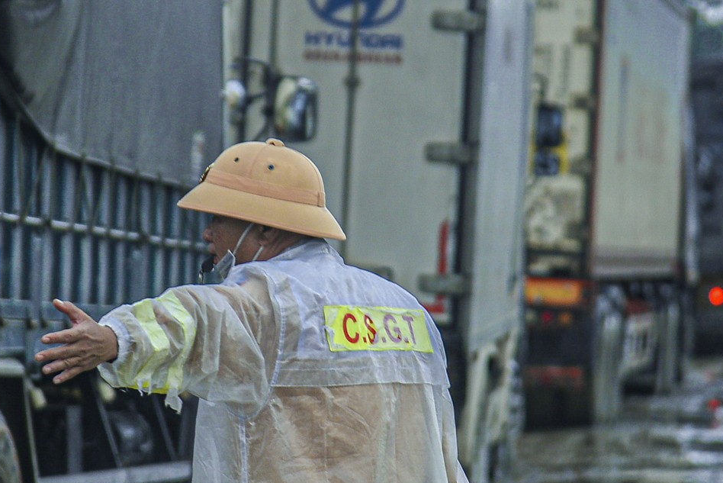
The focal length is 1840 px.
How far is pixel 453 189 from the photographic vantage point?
1069 centimetres

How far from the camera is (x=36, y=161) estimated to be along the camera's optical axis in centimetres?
636

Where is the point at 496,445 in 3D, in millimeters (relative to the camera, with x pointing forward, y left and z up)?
(13781, -1004, -1518)

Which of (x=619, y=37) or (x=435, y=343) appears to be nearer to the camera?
(x=435, y=343)

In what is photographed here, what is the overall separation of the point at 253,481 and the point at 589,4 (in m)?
13.3

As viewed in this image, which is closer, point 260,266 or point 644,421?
point 260,266

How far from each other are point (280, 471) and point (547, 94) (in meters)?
13.4

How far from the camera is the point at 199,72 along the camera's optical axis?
820cm

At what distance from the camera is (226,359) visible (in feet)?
11.1

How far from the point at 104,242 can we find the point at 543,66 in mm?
9746

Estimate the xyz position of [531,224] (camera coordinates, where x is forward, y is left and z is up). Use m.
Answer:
(16.62, -1.52, 0.15)

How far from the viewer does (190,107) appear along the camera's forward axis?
26.6ft

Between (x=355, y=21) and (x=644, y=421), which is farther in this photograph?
(x=644, y=421)

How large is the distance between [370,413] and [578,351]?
44.2 feet

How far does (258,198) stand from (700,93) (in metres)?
24.1

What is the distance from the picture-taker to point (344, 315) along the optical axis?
11.7ft

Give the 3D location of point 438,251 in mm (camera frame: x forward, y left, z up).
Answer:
(10762, -445, -57)

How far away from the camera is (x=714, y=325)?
28376 mm

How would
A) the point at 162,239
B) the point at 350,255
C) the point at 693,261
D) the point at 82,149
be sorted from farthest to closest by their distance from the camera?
the point at 693,261 → the point at 350,255 → the point at 162,239 → the point at 82,149

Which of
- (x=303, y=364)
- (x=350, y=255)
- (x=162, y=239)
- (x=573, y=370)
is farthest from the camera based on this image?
(x=573, y=370)

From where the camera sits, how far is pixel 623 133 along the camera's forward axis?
707 inches

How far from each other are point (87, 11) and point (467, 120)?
178 inches

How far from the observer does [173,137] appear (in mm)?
7901
